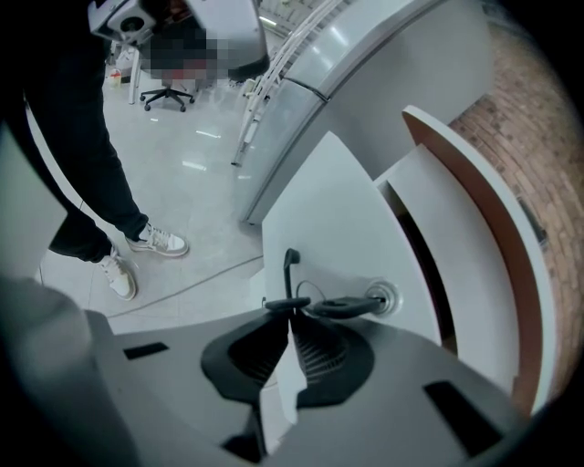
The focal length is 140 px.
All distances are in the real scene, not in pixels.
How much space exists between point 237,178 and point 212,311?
75.8cm

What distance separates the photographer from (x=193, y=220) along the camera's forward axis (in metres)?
0.585

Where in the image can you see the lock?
(383, 296)

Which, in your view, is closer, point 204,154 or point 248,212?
point 248,212

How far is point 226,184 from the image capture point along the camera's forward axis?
0.804 meters

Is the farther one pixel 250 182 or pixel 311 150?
pixel 250 182

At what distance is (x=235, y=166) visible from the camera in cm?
92.4

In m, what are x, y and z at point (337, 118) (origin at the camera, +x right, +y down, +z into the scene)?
(0.132, -0.352, 0.335)

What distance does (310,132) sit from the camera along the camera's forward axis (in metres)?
0.370

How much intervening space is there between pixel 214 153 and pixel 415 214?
120.2 centimetres

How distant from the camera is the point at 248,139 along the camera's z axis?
30.81 inches

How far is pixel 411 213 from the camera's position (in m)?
0.150

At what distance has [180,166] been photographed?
0.662m

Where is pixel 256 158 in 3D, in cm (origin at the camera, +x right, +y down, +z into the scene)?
(-16.0, -33.3, 55.0)

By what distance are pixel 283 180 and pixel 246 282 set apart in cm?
47.2

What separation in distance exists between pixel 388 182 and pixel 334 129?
1.035 feet

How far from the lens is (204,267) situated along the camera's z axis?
52.0 cm

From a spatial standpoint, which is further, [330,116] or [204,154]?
[204,154]
